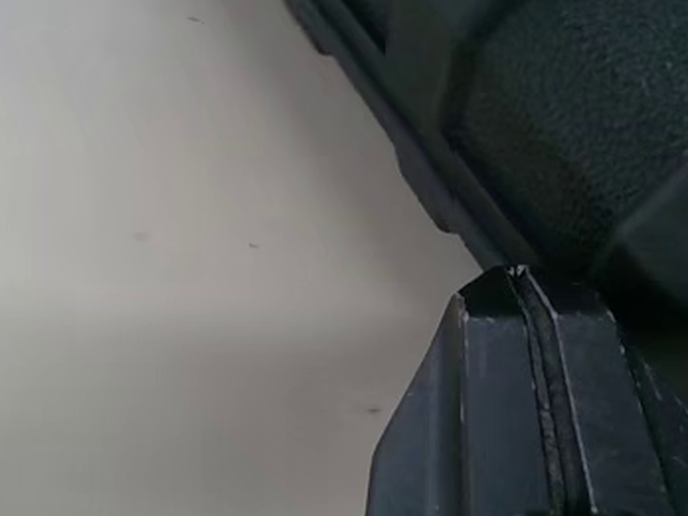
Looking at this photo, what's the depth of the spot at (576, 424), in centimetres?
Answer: Approximately 6.2 centimetres
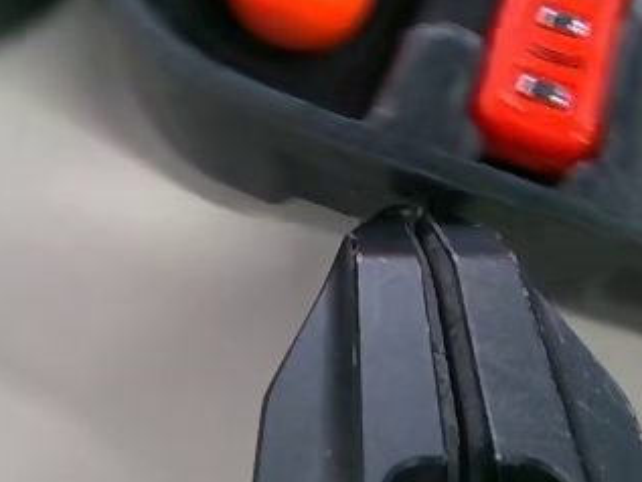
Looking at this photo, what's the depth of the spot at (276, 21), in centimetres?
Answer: Approximately 11.2 centimetres
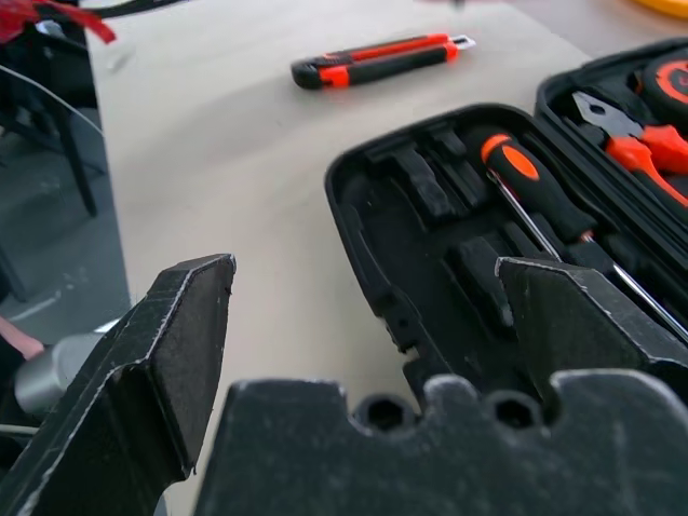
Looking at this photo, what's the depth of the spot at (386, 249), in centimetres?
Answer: Approximately 24.9 centimetres
